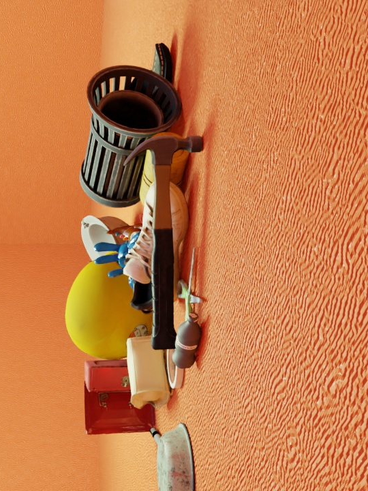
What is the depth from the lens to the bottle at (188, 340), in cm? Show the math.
Edges: (193, 313), (182, 368)
Physical size parallel to the image plane ≈ 8.6 cm
Size in pixels = √((193 - 182)² + (368 - 313)²) = 56 px
Focal length ≈ 630 px
Depth = focal length · physical size / size in pixels = 630 · 8.6 / 56 = 96.8 cm
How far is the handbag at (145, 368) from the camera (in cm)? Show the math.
Edges: (147, 335), (154, 407)
Physical size parallel to the image plane ≈ 13.9 cm
Size in pixels = √((154 - 147)² + (407 - 335)²) = 72 px
Depth = focal length · physical size / size in pixels = 630 · 13.9 / 72 = 121.6 cm
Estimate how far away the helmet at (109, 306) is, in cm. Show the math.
Edges: (108, 263), (108, 359)
Physical size parallel to the image plane ≈ 20.2 cm
Size in pixels = 359 - 263 = 96 px
Depth = focal length · physical size / size in pixels = 630 · 20.2 / 96 = 132.6 cm
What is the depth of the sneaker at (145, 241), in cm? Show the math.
Edges: (171, 182), (146, 284)
Physical size parallel to the image plane ≈ 17.5 cm
Size in pixels = √((171 - 146)² + (284 - 182)²) = 105 px
Depth = focal length · physical size / size in pixels = 630 · 17.5 / 105 = 105.0 cm
